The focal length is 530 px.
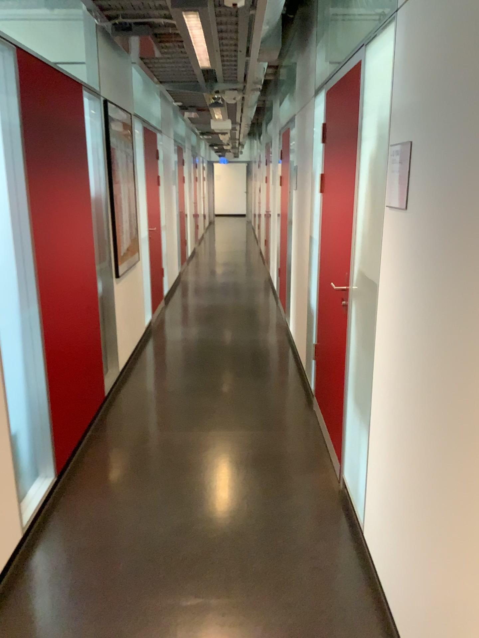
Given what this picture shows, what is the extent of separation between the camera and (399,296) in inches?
71.2

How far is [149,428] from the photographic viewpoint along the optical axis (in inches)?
138

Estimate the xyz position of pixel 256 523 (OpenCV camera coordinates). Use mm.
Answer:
(88, 1005, 2535)

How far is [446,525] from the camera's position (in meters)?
1.38

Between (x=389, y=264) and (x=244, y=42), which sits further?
(x=244, y=42)

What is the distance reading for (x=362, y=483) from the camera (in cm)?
235

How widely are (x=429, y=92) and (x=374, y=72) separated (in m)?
0.70

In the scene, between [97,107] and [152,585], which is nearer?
[152,585]

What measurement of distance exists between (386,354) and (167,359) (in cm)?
313

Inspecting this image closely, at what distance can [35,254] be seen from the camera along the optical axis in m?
2.56

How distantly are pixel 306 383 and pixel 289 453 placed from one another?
2.71ft

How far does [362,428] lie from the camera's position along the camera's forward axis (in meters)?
2.39

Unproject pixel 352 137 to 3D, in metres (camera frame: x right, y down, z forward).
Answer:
(0.62, -0.96, 2.93)

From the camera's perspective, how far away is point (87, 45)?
3768mm

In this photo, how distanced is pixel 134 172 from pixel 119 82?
0.77 m

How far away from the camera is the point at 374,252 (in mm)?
2223

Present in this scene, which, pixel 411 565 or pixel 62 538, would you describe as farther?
pixel 62 538

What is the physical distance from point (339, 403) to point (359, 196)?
1316 mm

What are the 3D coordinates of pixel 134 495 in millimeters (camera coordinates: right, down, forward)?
(-535, 949, 2752)

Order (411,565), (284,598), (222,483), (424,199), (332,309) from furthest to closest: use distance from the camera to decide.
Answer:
(332,309)
(222,483)
(284,598)
(411,565)
(424,199)

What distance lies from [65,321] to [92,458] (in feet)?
2.75

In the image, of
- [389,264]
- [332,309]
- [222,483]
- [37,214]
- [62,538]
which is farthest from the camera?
[332,309]

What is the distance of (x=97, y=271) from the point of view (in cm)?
363
